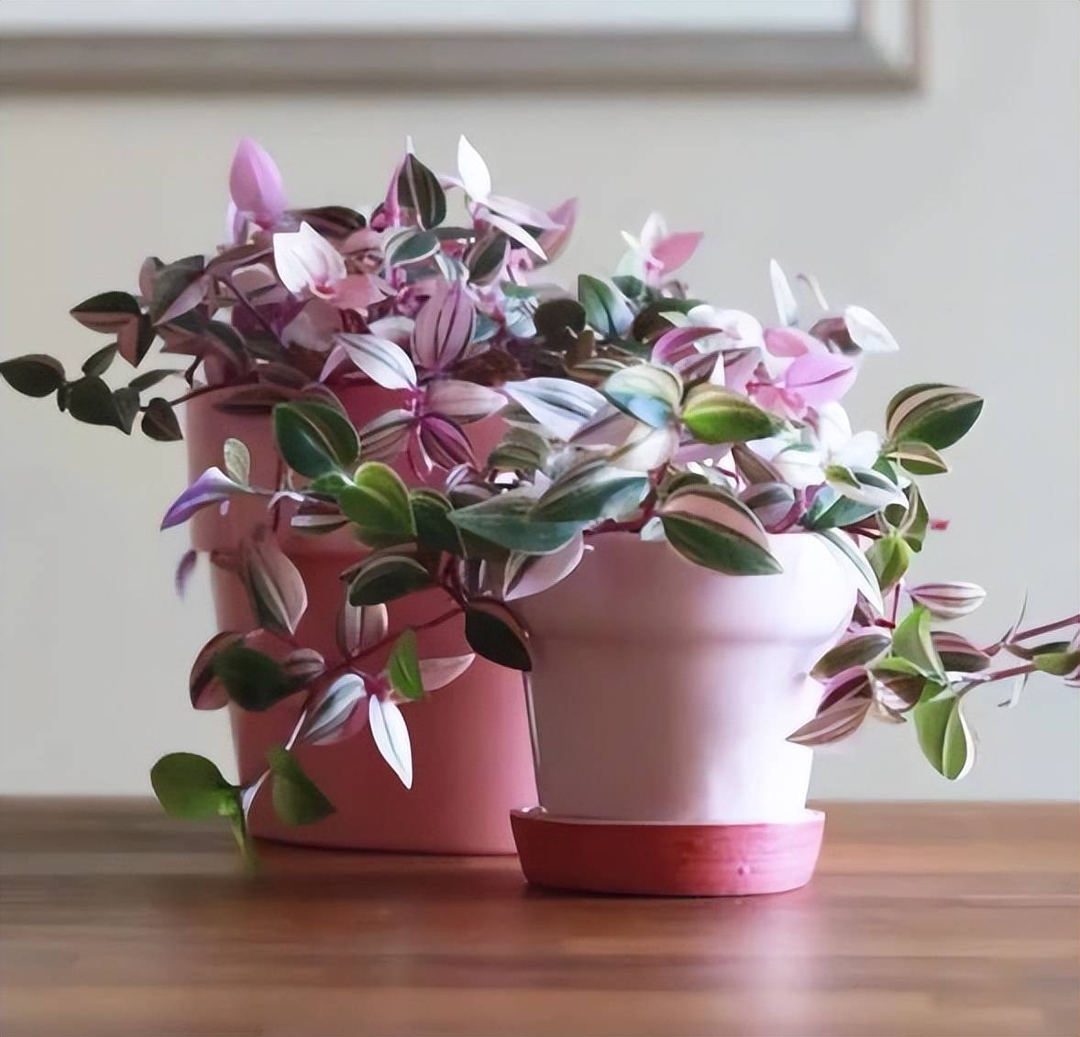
Point x=614, y=789 sits 72.5 cm from the camera.
From the lens, the pink ceramic pot seen at x=440, y=726 is about 81.7 cm away.
The direct distance between the green leaf seen at x=513, y=525 and the red pot saucer seen at x=667, y=855 works out to 13.1 cm.
The estimated depth of the white ceramic pot seen at x=679, y=682 from the camera is 72.0 cm.
A straight line from the pink ceramic pot seen at x=440, y=726 to the pale pink petal-like leaf seen at x=273, y=583 would be 11.2 cm long.
From the lens, the red pot saucer is about 71.9 cm away.
The range from the camera to the green leaf seen at x=513, y=525 is 68.4 cm.
Seen from the camera, the pale pink petal-like leaf seen at x=273, y=583 lies at a depth of 73.9 cm.
